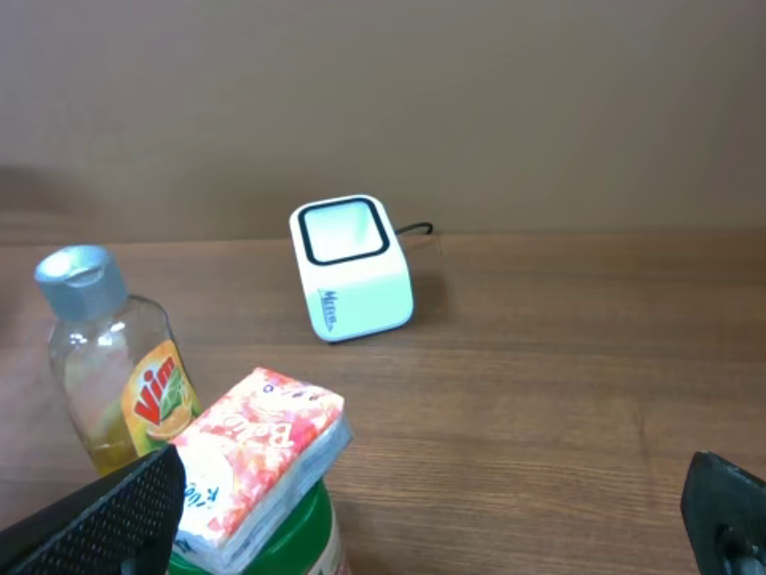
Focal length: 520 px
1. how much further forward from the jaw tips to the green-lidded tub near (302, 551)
6.1 cm
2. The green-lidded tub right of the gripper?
no
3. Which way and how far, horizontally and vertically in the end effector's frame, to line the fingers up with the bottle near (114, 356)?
left 15.0 cm / down 5.8 cm
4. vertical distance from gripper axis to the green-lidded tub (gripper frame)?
down 9.9 cm
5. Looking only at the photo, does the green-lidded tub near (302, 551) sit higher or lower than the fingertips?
lower
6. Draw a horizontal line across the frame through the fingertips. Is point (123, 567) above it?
no
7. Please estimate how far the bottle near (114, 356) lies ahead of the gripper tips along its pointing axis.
13.1 cm
